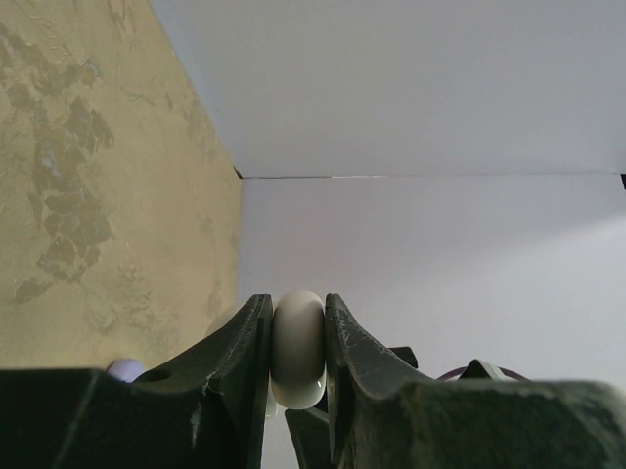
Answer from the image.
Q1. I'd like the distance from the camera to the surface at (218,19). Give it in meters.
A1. around 0.478 m

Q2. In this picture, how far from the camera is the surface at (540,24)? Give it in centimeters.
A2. around 49.4 cm

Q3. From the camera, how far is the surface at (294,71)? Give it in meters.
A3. around 0.572 m

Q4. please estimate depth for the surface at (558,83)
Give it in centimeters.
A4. around 60.1 cm

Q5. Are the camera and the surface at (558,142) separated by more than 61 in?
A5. nope

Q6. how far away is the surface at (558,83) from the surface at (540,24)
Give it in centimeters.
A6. around 14.5 cm

